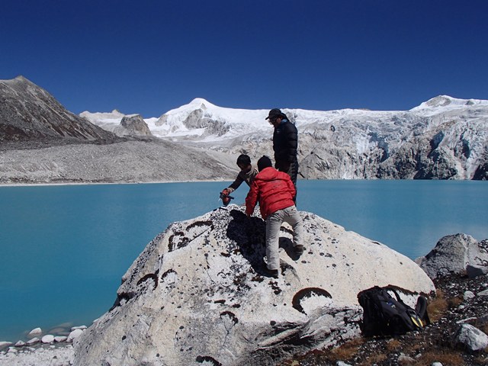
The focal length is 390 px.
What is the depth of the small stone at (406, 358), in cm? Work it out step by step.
Edge pixels: (399, 355), (413, 361)
True size ≈ 19.6 cm
Size in the image = √((413 - 399)² + (361 - 355)²) = 15 px
Depth = focal length · true size / size in the image = 390 · 19.6 / 15 = 509.6 cm
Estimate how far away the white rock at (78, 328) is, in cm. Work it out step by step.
Edge pixels: (71, 328), (86, 327)
True size ≈ 33.6 cm
Size in the image = √((86 - 71)² + (328 - 327)²) = 15 px
Depth = focal length · true size / size in the image = 390 · 33.6 / 15 = 873.6 cm
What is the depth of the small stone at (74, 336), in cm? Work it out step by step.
Edge pixels: (66, 341), (82, 329)
True size ≈ 39.8 cm
Size in the image = √((82 - 66)² + (341 - 329)²) = 20 px
Depth = focal length · true size / size in the image = 390 · 39.8 / 20 = 776.1 cm
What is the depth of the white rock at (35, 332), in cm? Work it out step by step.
Edge pixels: (27, 334), (42, 330)
True size ≈ 31.3 cm
Size in the image = √((42 - 27)² + (334 - 330)²) = 16 px
Depth = focal length · true size / size in the image = 390 · 31.3 / 16 = 762.9 cm
